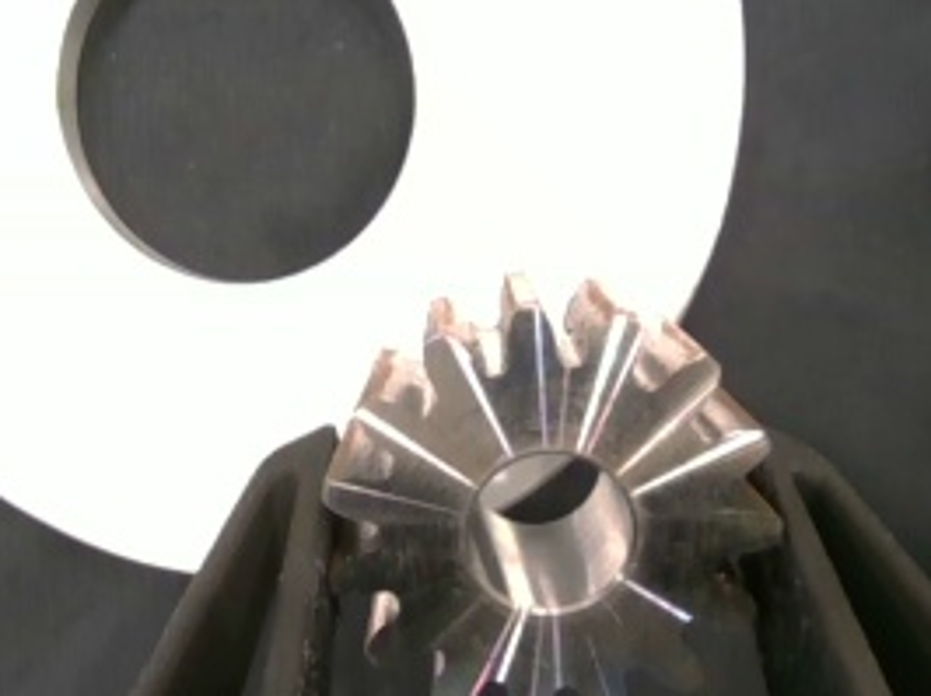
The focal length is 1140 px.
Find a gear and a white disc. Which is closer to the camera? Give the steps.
Gear: pixel (547, 449), depth ≈ 10.0 cm
White disc: pixel (106, 375), depth ≈ 17.0 cm
Compare the depths: 10.0 < 17.0
Answer: gear
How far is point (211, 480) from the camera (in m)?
0.172
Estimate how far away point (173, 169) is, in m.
0.169
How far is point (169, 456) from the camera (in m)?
0.172
